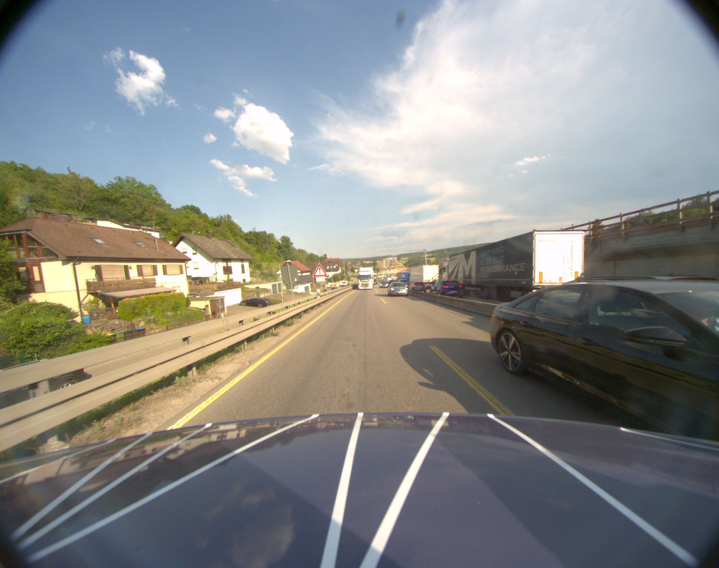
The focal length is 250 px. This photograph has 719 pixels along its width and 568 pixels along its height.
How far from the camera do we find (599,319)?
395 cm

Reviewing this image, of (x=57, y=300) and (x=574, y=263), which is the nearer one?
(x=574, y=263)

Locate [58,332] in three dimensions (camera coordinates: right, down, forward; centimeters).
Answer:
(-1777, 271, 1484)

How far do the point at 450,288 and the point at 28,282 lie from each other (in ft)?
113

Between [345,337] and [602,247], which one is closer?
[345,337]

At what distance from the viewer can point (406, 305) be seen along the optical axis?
54.2 feet

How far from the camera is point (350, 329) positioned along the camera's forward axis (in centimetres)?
912

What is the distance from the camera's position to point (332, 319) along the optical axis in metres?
11.9

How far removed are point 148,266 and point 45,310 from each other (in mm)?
11978

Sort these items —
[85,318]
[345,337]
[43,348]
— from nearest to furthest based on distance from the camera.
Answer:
[345,337]
[43,348]
[85,318]

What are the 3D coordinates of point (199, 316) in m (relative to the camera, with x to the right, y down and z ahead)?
(-18.00, 3.27, 28.22)

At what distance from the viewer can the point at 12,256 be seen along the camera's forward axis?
59.3ft

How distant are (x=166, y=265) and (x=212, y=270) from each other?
1826 cm

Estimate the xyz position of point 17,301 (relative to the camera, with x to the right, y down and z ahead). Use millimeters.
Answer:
(-29058, 1278, 21338)

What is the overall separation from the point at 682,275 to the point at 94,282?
41.5 metres

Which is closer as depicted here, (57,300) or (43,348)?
(43,348)

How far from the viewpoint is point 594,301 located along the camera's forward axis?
3.66 metres

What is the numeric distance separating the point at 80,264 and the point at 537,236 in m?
34.5

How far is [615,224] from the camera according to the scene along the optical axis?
52.0 feet

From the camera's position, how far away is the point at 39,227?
21876mm

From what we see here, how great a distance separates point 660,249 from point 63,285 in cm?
4241

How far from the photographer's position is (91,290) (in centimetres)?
2223

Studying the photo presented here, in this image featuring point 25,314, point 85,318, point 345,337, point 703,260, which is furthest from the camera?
point 85,318
